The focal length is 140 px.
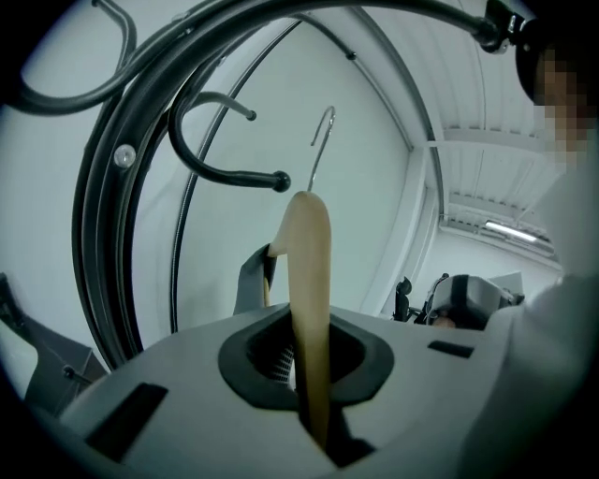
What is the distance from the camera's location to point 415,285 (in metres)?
2.251

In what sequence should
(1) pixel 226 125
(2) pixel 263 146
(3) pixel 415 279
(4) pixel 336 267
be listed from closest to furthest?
(1) pixel 226 125
(2) pixel 263 146
(4) pixel 336 267
(3) pixel 415 279

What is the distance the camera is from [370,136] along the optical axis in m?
0.757

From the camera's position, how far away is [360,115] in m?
0.671

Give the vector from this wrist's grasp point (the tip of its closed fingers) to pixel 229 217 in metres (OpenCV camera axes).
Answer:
(-0.262, -0.128, 0.369)

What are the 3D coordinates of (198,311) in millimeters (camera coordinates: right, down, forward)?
(-433, 314, 489)

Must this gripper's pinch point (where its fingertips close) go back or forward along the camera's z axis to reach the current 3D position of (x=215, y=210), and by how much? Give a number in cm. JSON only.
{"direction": "forward", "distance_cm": 33.6}

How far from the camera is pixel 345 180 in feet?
2.407

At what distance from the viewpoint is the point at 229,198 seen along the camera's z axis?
46.1cm

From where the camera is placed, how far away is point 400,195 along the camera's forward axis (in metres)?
1.189

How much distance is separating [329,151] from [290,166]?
243 millimetres

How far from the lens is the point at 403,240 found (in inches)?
45.29

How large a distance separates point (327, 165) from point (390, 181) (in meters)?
0.741

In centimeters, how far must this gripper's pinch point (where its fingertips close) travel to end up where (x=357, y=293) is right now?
126.1

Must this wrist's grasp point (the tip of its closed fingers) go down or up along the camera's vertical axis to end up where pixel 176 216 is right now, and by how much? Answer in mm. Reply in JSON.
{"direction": "up", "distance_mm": 125}

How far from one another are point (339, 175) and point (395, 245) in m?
0.950

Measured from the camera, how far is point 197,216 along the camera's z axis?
41.7cm

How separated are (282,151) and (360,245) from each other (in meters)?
0.809

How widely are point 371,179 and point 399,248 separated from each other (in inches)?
29.19

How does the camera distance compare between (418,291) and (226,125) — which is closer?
(226,125)

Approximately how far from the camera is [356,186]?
794 mm

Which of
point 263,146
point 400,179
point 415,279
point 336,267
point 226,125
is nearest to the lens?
point 226,125

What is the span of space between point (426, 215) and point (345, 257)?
1.800 meters

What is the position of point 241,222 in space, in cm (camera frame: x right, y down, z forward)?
(-21.8, -5.9, 50.6)

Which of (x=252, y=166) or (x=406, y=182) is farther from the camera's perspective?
(x=406, y=182)

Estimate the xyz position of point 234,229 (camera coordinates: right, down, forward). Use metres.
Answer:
(-0.244, -0.031, 0.498)

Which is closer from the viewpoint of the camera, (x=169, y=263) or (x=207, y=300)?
(x=169, y=263)
